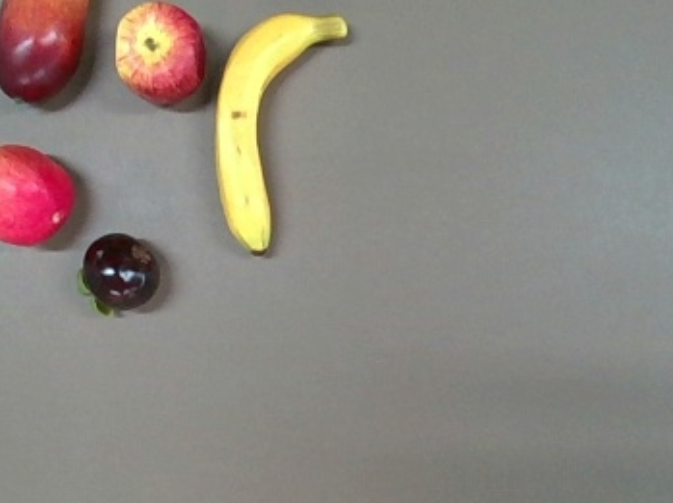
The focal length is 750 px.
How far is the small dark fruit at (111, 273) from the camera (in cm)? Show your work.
Real size ≈ 6.0 cm
Edge pixels: (81, 273), (159, 273)
Size in pixels = 159 − 81 = 78 px
Distance = focal length × real size / size in pixels = 750 × 6.0 / 78 = 57.7 cm
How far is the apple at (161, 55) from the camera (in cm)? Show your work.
Real size ≈ 7.3 cm
Edge pixels: (161, 0), (161, 105)
Size in pixels = 105 − 0 = 105 px
Distance = focal length × real size / size in pixels = 750 × 7.3 / 105 = 52.1 cm
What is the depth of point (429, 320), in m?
0.61
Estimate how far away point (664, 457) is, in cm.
60.7
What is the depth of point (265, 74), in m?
0.57
